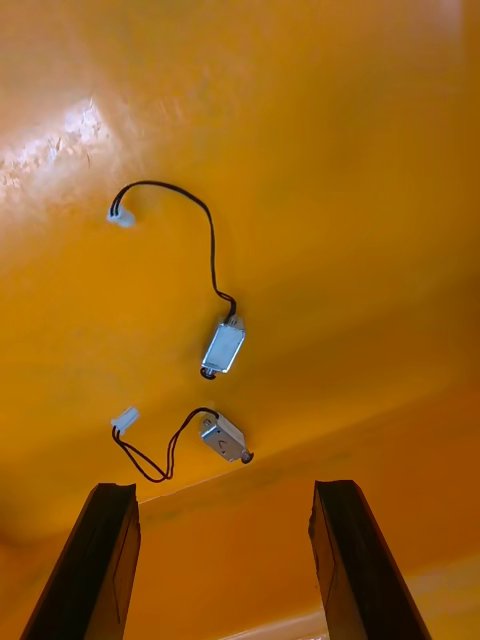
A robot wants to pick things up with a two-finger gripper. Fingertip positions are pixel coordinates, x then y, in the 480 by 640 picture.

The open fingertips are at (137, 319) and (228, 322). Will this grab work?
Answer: No

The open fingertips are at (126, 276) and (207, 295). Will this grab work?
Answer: No

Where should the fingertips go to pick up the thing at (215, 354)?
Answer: [[179, 334], [259, 356]]

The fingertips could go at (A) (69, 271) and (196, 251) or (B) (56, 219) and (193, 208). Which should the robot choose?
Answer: B

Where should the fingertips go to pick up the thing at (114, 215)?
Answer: [[79, 204], [165, 204]]

